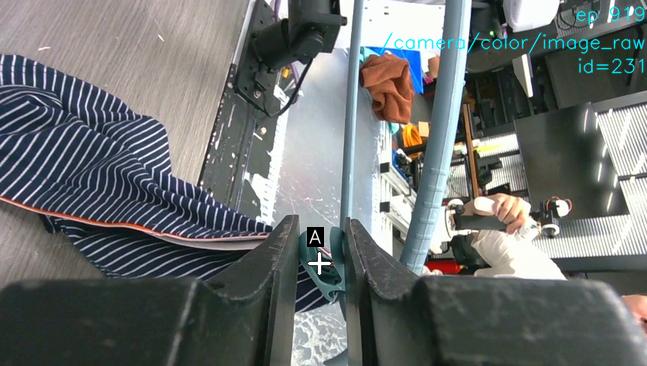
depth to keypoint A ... 138 millimeters
